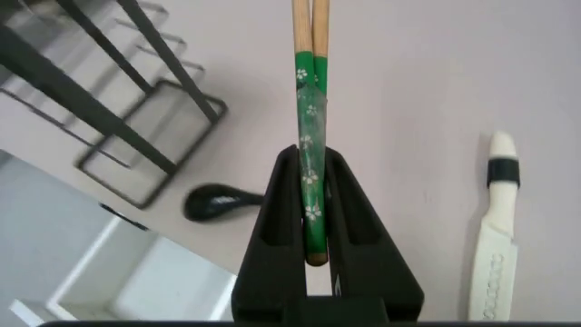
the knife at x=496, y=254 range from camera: 9 in
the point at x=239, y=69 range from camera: 16 in
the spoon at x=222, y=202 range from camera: 11 in
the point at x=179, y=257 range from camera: 28 in
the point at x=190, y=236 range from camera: 11 in
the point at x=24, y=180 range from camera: 53 in
